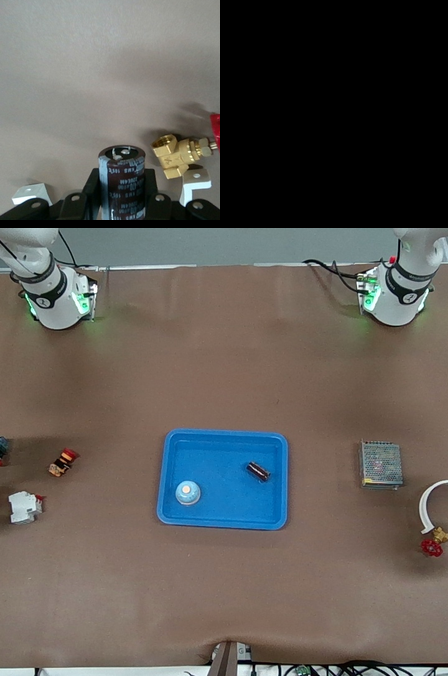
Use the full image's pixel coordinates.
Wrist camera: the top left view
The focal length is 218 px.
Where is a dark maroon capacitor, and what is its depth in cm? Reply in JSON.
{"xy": [122, 186], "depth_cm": 12.9}
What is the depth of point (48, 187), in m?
0.241
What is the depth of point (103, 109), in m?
0.215
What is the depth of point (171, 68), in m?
0.201
